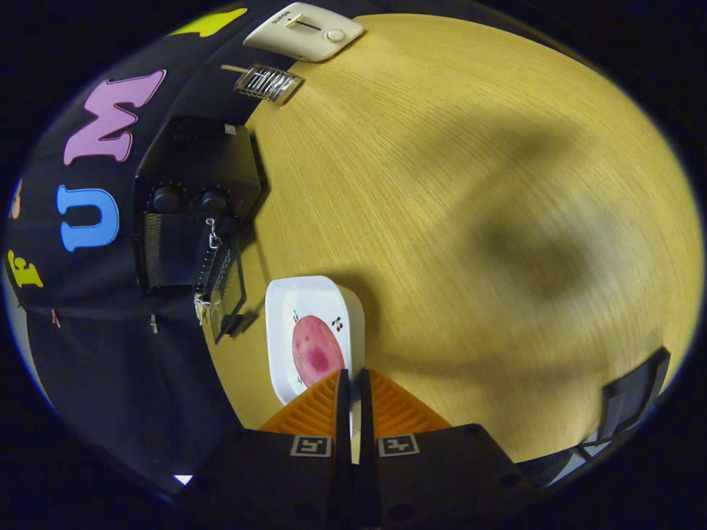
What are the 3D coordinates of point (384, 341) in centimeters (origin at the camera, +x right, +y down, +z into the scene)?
(2.5, 7.2, 18.4)

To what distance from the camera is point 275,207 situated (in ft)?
0.993

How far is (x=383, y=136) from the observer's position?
189mm

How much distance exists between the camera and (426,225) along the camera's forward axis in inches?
6.49

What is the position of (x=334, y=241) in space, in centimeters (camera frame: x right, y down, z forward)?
(-1.8, -2.6, 22.5)

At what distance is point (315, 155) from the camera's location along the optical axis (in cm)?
25.1

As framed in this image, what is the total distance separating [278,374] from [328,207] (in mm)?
219

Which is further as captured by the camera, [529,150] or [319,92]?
[319,92]

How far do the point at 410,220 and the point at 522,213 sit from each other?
8.4 cm

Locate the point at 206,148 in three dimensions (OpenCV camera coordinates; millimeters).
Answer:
(-250, -227, 295)

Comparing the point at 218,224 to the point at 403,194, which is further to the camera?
the point at 218,224

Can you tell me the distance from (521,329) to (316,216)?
0.220 metres

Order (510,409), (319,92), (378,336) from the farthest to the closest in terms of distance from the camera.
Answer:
(319,92), (378,336), (510,409)

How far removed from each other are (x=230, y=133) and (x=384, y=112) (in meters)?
0.355

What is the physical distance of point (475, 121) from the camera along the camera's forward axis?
0.431 feet

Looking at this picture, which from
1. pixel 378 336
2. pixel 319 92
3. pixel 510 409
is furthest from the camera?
pixel 319 92

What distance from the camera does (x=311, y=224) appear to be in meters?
0.249

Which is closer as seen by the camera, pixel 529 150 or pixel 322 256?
pixel 529 150

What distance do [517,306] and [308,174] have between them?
256 mm

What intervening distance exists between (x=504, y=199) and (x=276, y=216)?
266mm

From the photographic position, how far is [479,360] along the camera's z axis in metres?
0.132

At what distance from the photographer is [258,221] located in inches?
13.25

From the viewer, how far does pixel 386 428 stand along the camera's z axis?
7.0 centimetres
